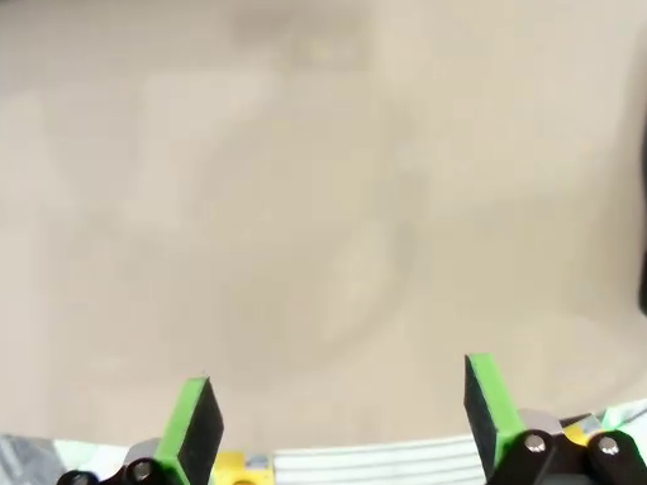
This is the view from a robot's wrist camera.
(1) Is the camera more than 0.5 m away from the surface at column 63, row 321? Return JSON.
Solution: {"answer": false}
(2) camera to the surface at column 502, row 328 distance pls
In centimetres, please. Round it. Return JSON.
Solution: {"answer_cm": 36}
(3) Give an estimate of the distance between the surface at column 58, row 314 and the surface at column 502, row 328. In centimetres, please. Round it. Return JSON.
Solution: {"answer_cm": 36}
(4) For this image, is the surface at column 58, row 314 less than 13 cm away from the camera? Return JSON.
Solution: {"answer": false}
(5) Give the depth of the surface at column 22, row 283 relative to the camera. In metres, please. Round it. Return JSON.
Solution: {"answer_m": 0.31}
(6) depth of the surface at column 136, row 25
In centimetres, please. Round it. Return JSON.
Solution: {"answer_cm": 26}
